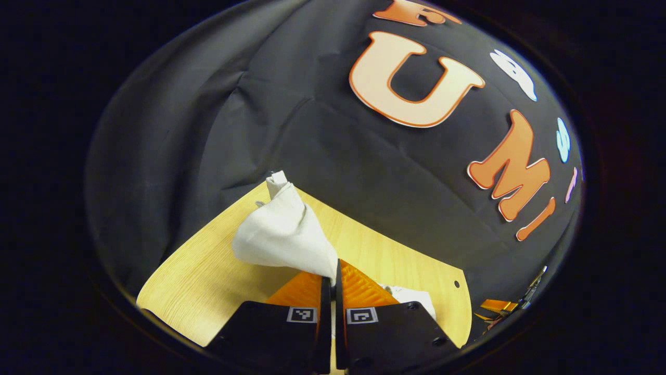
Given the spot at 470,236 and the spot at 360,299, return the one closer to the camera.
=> the spot at 360,299
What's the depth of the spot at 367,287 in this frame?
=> approx. 9.4 centimetres
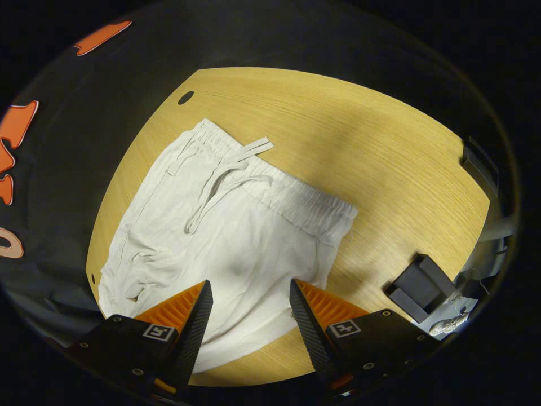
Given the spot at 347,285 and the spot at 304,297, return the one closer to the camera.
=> the spot at 304,297
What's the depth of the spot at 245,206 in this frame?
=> approx. 19.4 centimetres
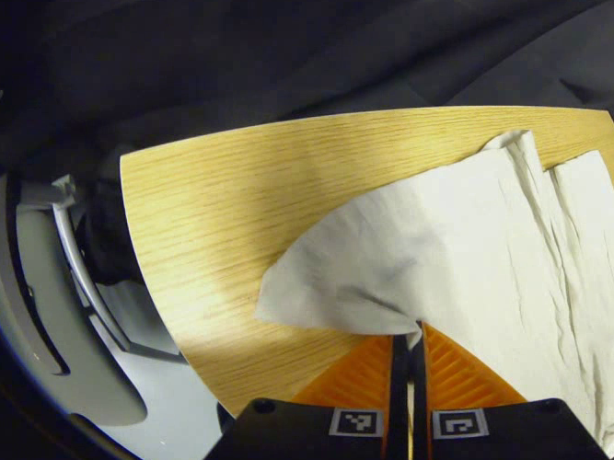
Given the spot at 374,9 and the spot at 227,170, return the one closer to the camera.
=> the spot at 227,170
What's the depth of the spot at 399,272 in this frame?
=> approx. 15.1 centimetres
